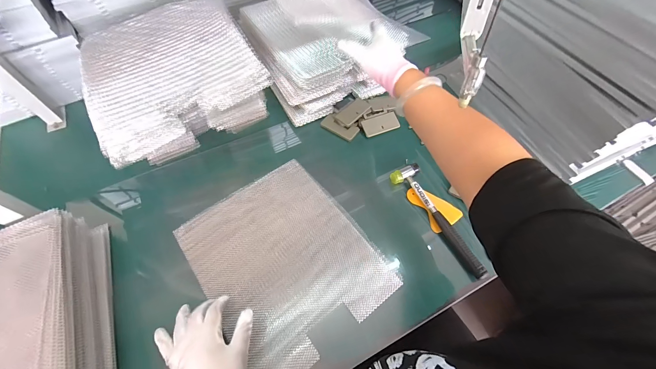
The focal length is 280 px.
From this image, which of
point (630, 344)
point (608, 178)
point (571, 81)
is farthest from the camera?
point (608, 178)

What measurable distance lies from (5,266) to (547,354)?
651 millimetres

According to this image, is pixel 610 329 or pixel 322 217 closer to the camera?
pixel 610 329

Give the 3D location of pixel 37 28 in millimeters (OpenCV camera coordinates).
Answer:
(-583, -312, 565)

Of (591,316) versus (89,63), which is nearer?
(591,316)

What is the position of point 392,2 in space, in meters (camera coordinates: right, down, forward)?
(0.226, -0.640, 0.990)

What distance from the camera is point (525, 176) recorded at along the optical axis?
0.304m

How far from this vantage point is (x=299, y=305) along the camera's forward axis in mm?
463

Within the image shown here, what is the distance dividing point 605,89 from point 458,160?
249 millimetres

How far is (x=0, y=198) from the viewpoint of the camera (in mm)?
414

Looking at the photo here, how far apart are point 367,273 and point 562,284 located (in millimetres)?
302

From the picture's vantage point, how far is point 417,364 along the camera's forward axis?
0.287m

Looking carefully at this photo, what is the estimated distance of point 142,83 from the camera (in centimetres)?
47.7

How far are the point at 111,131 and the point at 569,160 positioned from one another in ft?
2.606

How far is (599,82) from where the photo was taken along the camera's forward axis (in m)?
0.403

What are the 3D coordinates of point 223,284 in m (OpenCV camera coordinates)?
(-0.177, 0.170, 0.477)

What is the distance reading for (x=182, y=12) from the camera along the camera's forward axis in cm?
54.6

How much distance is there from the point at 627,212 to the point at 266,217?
90.0 centimetres

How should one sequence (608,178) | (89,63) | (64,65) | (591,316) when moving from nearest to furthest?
1. (591,316)
2. (89,63)
3. (64,65)
4. (608,178)

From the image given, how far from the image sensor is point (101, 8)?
64.6 centimetres

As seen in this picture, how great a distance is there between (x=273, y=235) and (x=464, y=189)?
13.21 inches

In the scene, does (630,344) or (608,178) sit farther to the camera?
(608,178)

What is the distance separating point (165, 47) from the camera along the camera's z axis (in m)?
0.511
